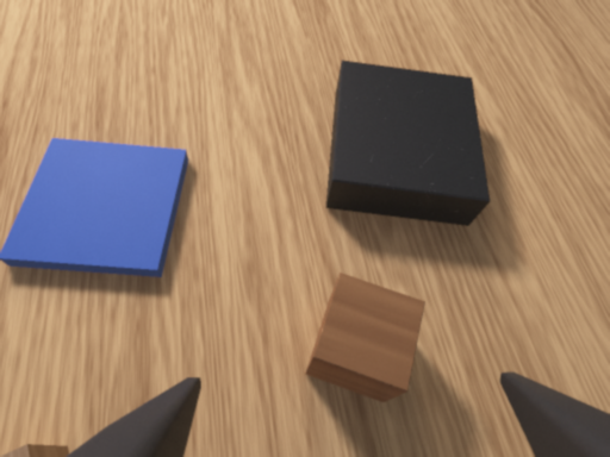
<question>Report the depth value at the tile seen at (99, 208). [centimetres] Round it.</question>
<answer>20 centimetres.</answer>
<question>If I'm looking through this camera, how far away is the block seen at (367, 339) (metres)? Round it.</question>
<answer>0.15 metres.</answer>
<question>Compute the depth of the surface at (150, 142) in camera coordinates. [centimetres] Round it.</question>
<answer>23 centimetres.</answer>
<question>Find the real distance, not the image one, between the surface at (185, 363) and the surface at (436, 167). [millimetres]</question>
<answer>148 millimetres.</answer>
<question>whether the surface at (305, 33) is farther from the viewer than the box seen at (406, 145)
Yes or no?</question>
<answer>Yes.</answer>
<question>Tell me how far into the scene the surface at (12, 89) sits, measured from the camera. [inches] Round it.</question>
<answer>9 inches.</answer>
